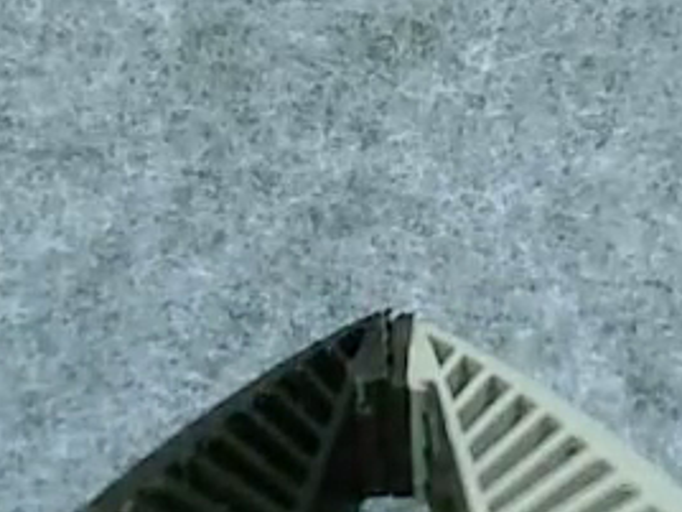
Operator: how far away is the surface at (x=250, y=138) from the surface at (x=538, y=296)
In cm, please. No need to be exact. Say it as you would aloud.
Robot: four centimetres
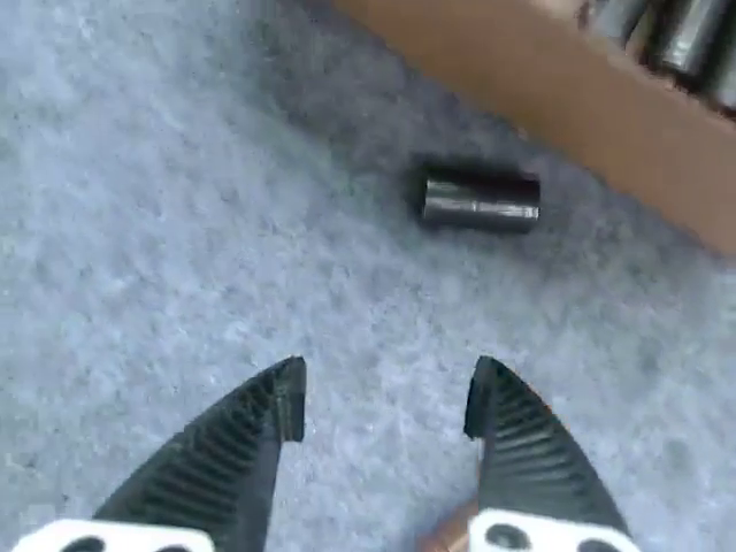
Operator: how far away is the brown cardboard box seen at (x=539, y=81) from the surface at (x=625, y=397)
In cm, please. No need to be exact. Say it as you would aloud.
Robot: ten centimetres
